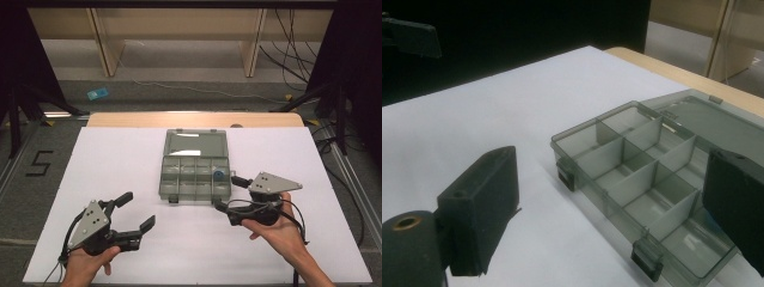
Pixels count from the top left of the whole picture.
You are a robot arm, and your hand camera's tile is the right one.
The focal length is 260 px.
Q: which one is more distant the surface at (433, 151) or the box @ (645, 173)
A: the surface at (433, 151)
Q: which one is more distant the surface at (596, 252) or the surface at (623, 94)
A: the surface at (623, 94)
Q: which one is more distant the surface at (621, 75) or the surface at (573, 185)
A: the surface at (621, 75)
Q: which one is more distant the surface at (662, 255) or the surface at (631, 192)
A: the surface at (631, 192)
